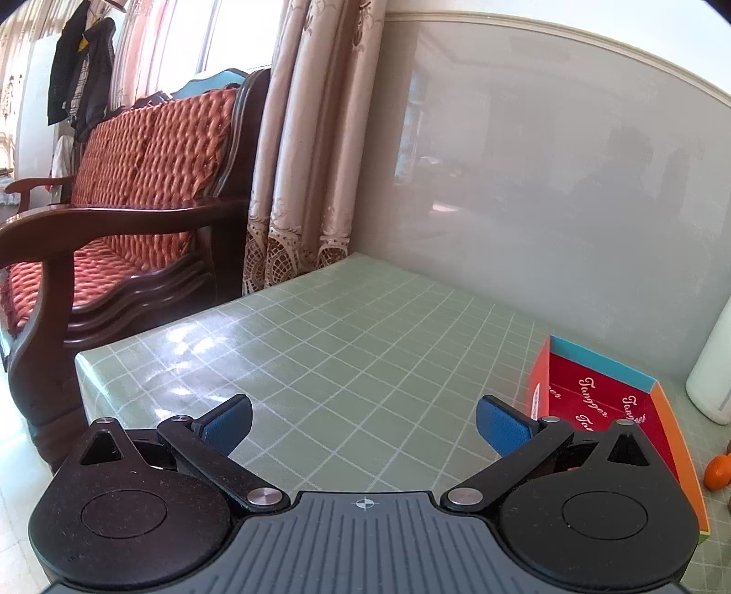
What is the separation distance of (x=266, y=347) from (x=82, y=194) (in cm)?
164.0

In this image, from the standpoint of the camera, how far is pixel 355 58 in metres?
0.508

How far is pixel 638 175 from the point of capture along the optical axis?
39.4 cm

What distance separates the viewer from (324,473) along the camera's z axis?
21.2 centimetres

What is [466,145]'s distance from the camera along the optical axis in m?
0.541

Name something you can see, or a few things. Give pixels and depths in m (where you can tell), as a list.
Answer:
- curtains (301, 151): 0.562 m
- window (191, 41)
- green checked tablecloth (196, 347): 0.304 m
- glossy wall panel (572, 184): 0.466 m

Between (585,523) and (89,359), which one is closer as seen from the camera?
(585,523)

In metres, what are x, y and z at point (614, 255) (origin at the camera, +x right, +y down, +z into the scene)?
(0.421, -0.101, 0.459)

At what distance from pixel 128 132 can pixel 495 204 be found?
125.3cm

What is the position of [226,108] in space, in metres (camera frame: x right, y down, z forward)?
(-0.317, -0.475, 0.635)

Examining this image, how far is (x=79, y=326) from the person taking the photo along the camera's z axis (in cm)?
45.8

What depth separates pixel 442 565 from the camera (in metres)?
0.042

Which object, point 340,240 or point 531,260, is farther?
point 340,240

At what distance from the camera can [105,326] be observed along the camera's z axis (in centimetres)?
50.6

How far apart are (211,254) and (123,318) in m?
0.236

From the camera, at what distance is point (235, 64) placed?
35.09 inches

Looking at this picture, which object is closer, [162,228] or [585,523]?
[585,523]

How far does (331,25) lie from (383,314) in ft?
1.771
